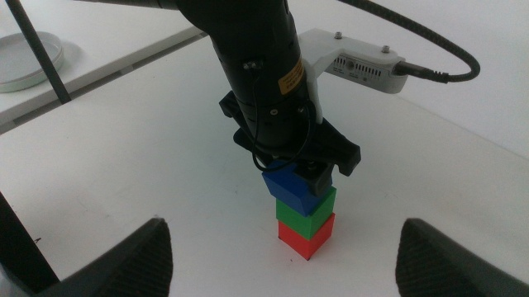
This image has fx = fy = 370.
Quick one: fingertip distance to the green cube? Round it.
=> It measures 12 in.
